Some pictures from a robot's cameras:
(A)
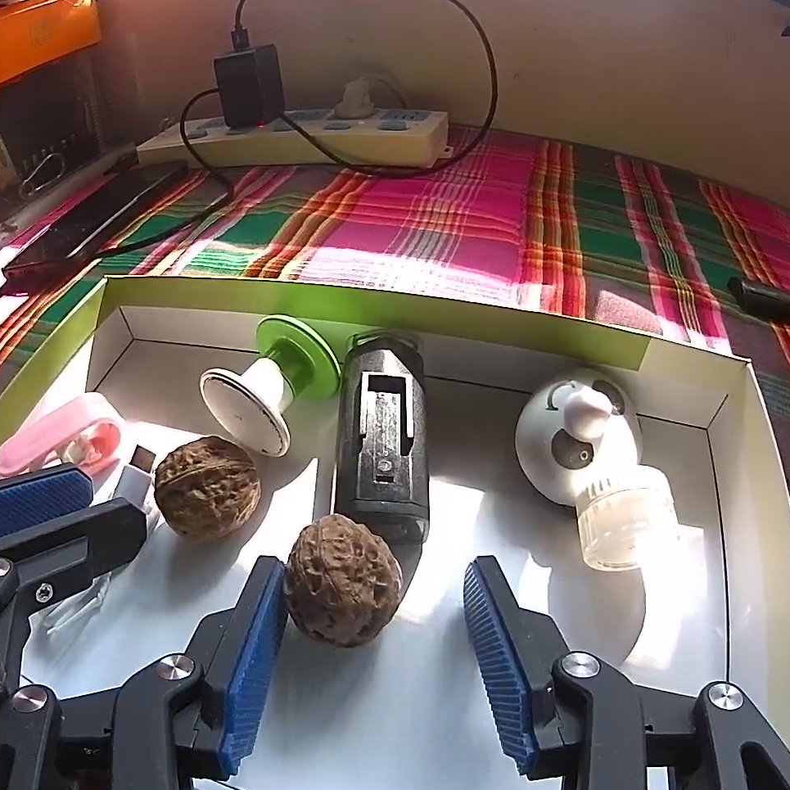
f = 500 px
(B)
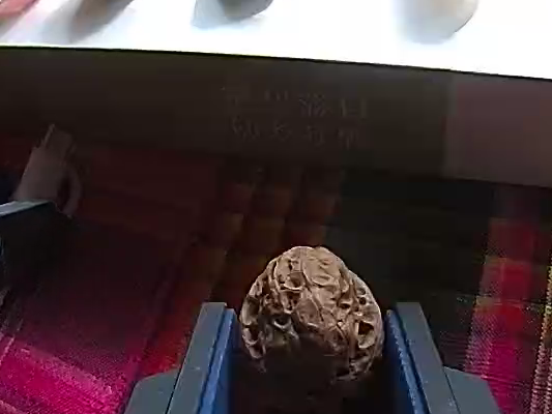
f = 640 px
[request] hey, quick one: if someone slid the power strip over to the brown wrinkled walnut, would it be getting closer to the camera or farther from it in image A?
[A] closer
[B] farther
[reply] A
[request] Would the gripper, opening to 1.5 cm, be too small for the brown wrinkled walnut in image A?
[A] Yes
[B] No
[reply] A
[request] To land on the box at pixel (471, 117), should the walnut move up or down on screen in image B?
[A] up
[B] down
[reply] A
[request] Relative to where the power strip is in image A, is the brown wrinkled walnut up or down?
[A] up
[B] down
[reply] B
